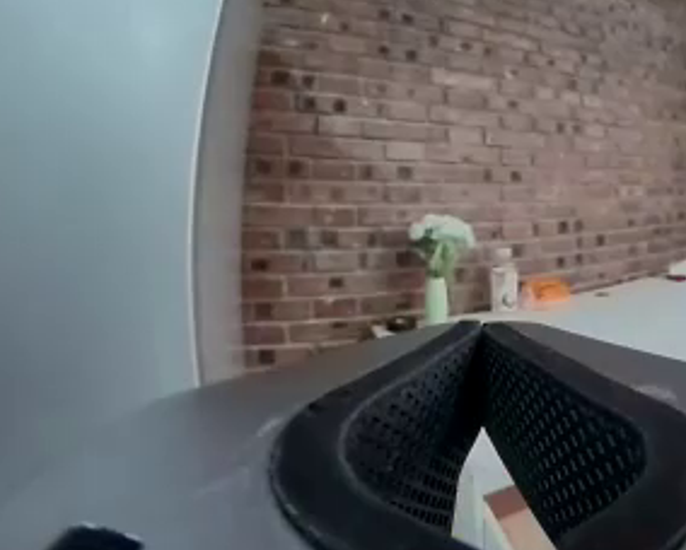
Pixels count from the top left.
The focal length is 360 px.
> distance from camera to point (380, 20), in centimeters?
88.0 centimetres
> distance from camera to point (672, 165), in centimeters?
108.9 centimetres
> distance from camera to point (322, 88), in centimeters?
90.3 centimetres
